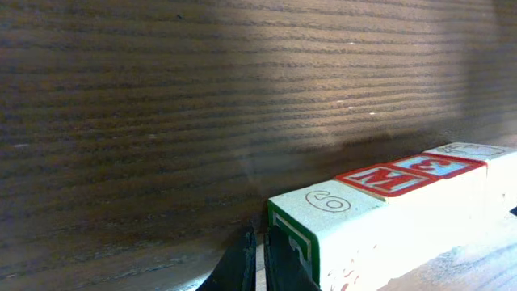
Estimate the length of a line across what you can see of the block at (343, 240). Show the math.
Physical size ≈ 4.3 cm
Edge pixels: (268, 206), (385, 260)
Size in pixels = √((385 − 268)² + (260 − 206)²) = 129 px
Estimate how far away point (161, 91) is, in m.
0.079
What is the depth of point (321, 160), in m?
0.110
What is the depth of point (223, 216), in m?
0.094
